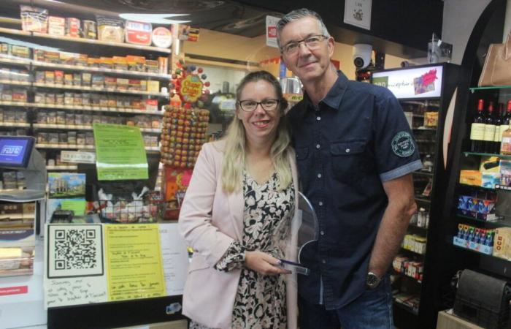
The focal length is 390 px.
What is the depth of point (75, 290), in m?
1.790
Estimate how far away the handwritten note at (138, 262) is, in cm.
194.2
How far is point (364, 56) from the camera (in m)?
4.023
